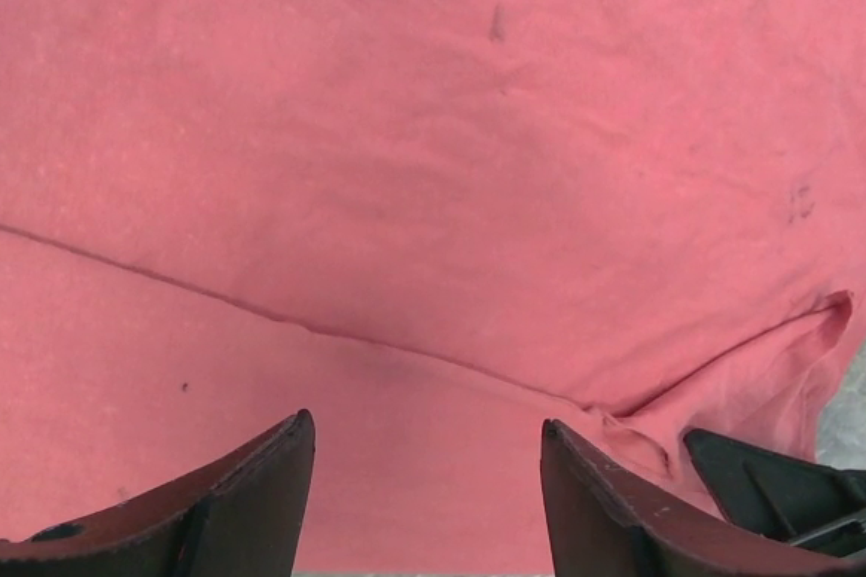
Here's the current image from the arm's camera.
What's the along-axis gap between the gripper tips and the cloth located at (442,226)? about 14.4 centimeters
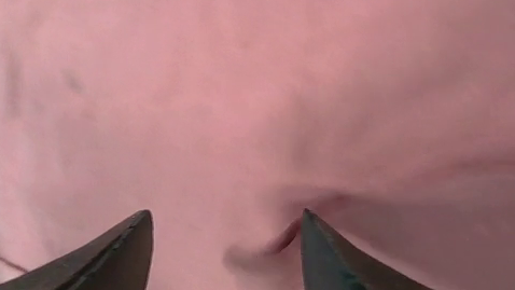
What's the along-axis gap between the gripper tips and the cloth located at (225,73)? about 6.9 centimeters
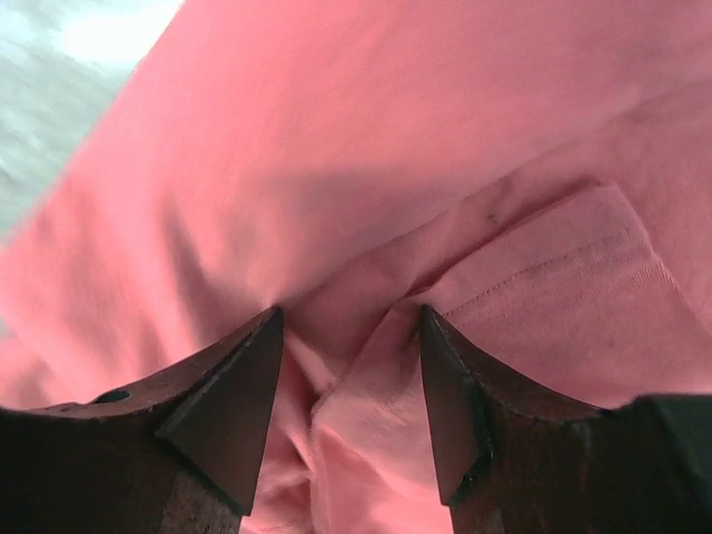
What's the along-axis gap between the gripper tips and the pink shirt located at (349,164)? about 2.5 centimeters
